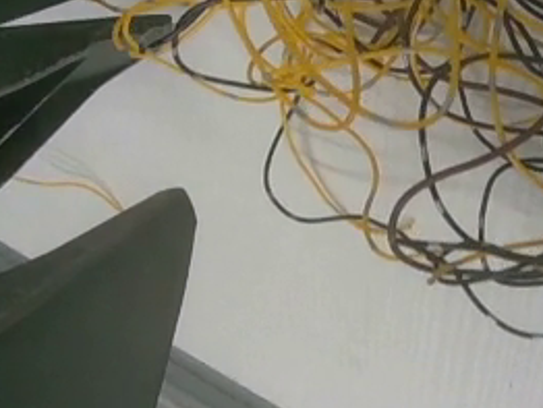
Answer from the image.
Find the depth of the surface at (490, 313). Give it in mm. roughly 247 mm
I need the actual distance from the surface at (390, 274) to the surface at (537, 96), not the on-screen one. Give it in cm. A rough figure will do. roughly 9 cm
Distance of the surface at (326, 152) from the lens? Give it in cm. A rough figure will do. roughly 26 cm
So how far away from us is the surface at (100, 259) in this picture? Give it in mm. roughly 112 mm
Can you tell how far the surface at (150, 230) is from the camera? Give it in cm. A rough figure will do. roughly 13 cm
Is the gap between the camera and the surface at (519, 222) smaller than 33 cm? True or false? true
